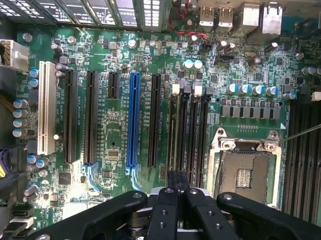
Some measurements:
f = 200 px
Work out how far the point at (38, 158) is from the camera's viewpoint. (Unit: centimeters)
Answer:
Roughly 18.7 centimeters.
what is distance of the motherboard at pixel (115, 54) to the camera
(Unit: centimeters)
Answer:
About 19.1 centimeters.
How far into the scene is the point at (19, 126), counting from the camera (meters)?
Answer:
That's 0.181 meters.
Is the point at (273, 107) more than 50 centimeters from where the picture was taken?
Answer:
no
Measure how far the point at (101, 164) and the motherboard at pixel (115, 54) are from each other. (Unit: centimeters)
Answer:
Close to 10.8 centimeters.
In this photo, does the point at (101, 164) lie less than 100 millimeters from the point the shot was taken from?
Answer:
no
